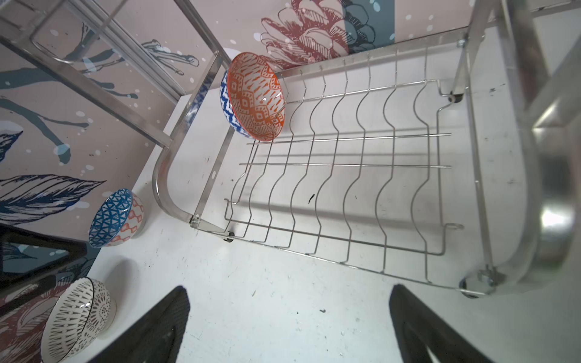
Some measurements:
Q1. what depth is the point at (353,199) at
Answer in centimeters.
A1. approx. 27.9 centimeters

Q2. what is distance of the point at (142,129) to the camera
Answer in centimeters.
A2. approx. 21.5 centimeters

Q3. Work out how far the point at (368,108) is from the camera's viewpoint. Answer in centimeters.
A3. approx. 33.3 centimeters

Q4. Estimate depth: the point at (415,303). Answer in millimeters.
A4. approx. 78 millimeters

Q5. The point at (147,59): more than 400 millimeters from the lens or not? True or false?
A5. true

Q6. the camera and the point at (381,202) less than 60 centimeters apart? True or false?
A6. true

